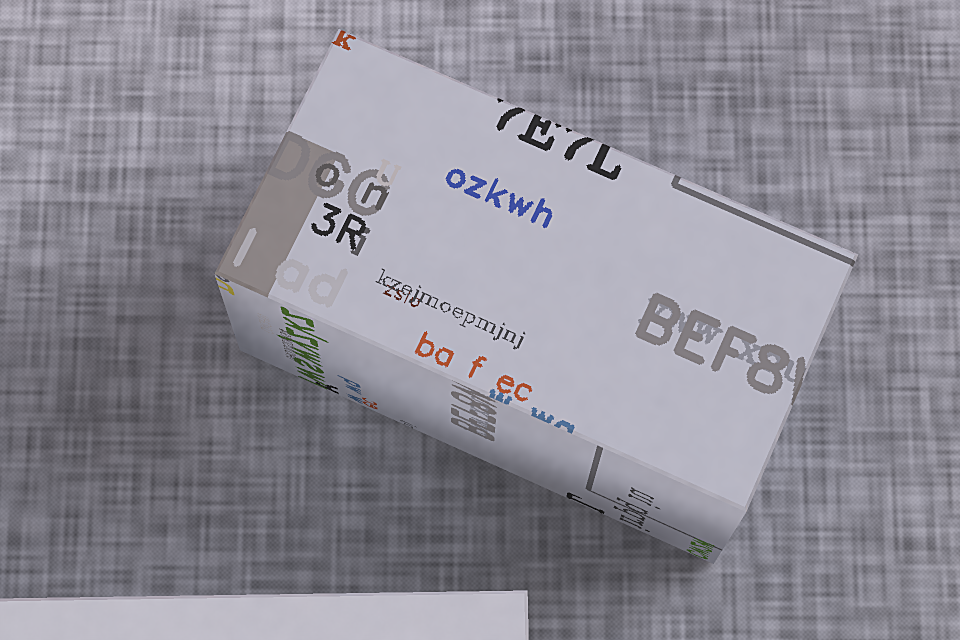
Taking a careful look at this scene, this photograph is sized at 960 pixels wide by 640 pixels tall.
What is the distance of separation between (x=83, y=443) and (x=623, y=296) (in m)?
0.159

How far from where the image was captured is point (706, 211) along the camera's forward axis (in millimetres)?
584

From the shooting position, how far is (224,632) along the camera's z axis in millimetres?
556

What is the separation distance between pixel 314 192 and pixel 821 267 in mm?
123

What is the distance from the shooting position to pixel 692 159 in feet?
2.188

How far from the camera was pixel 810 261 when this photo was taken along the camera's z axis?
22.89 inches

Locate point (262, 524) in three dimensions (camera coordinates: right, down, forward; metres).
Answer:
(-0.057, 0.054, 0.639)

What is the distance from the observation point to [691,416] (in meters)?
0.571

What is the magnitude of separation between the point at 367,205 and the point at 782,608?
15.6 cm

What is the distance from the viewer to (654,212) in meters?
0.584

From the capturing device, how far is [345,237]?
0.582 meters

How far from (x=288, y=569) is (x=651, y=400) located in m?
0.120

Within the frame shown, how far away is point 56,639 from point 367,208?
0.411 feet

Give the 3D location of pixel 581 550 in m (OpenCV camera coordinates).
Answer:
(0.027, 0.061, 0.638)

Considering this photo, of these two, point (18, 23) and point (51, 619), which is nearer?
point (51, 619)

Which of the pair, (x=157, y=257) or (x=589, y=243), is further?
(x=157, y=257)

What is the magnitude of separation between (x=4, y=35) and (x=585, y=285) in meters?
0.197

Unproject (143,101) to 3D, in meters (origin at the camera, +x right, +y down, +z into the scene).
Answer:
(-0.093, -0.060, 0.669)

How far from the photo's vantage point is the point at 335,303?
577 mm

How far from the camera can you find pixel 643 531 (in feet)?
2.092

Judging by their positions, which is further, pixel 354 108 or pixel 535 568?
pixel 535 568
